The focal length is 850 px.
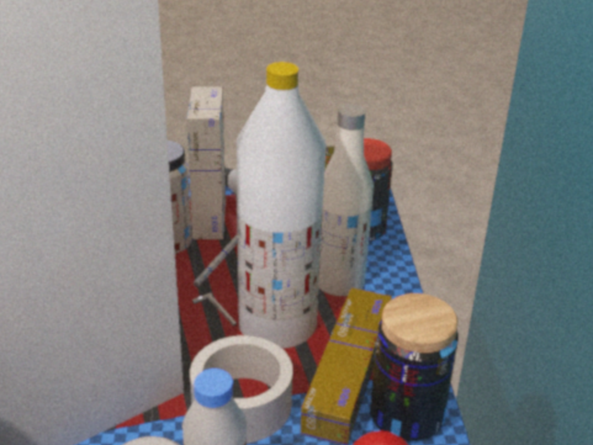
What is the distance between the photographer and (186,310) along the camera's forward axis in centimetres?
98.1

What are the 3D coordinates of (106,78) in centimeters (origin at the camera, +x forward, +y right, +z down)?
(64.8, -14.3, -10.9)

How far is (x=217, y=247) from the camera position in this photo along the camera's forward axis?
1.08 m

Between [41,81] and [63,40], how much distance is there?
3.4 centimetres

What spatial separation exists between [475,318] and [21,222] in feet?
3.04

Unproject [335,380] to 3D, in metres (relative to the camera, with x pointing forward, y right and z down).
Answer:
(0.839, 0.039, 0.155)

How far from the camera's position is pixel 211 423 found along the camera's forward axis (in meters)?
0.68

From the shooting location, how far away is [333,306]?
99.2 centimetres

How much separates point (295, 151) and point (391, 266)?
310mm

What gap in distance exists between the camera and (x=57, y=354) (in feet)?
2.46

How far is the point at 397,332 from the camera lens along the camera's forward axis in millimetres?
761

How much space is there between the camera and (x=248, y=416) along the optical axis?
2.630ft

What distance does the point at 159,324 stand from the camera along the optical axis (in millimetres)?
808

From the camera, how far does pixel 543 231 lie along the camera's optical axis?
1.09 metres

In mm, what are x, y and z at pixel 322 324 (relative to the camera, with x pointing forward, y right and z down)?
(965, 30, 116)
